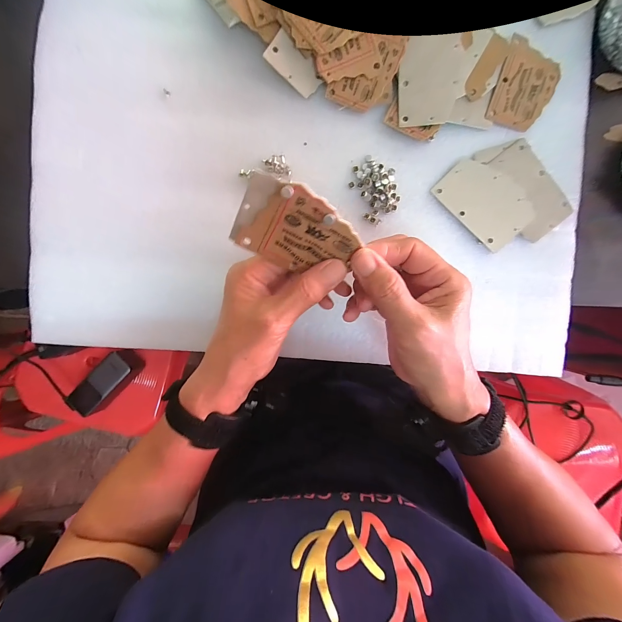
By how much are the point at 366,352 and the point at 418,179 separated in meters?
0.173

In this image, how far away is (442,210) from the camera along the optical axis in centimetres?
26.3

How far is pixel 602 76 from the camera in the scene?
0.268m

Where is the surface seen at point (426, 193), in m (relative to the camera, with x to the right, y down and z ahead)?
(0.111, -0.113, 0.262)

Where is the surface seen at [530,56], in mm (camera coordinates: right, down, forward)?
(205, -237, 255)

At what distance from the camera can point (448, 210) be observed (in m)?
0.261

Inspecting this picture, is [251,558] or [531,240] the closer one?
[251,558]

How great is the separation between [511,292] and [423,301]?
13.7 cm

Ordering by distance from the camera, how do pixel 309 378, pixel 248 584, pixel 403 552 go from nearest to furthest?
pixel 248 584
pixel 403 552
pixel 309 378

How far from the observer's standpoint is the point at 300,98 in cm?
26.1

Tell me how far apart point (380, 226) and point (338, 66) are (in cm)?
14.8

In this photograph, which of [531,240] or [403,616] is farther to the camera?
[531,240]

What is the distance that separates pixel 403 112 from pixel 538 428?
27.21 inches

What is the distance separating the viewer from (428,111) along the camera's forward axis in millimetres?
251

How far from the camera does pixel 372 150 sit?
262 mm

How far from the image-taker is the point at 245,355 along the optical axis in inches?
7.47

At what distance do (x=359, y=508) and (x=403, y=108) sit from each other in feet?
1.128

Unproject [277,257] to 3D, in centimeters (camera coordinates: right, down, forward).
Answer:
(-2.3, -3.8, 19.1)

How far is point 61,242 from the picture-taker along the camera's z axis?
266mm

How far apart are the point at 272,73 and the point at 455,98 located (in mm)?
169

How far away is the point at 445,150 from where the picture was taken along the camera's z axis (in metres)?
0.259

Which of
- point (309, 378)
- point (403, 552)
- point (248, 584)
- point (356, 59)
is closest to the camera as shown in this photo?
point (248, 584)
